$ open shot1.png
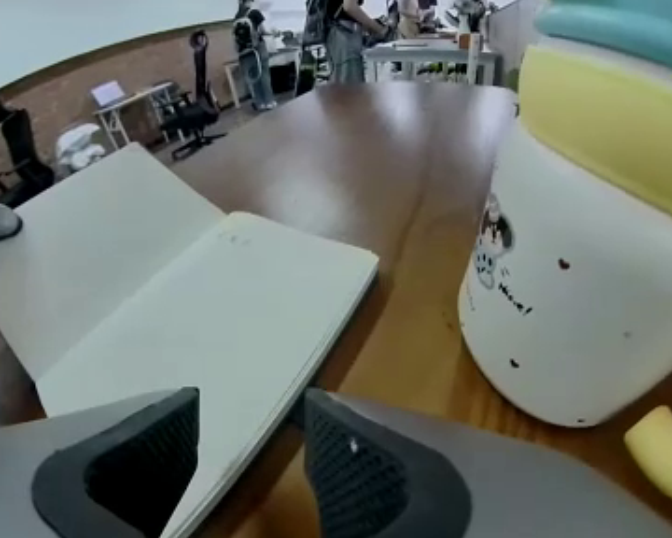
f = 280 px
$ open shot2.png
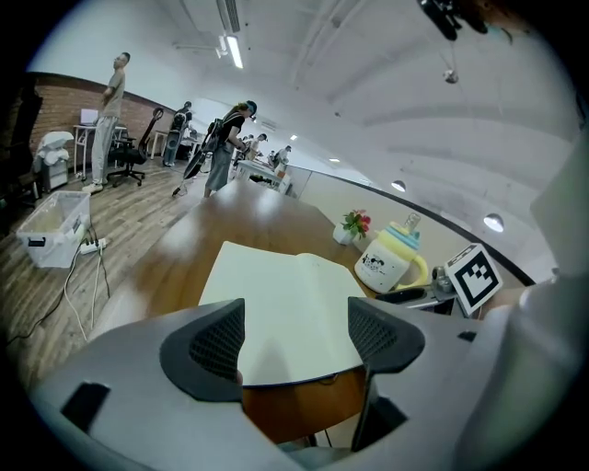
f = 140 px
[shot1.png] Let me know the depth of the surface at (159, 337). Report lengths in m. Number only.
0.14
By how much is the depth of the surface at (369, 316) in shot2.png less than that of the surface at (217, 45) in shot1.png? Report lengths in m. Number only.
3.12
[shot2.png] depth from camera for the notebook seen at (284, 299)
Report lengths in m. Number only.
0.18
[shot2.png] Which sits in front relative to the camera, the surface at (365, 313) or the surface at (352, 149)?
surface at (365, 313)
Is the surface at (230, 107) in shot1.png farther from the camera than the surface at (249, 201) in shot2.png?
Yes.
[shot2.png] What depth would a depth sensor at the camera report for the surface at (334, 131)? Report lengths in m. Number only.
3.64
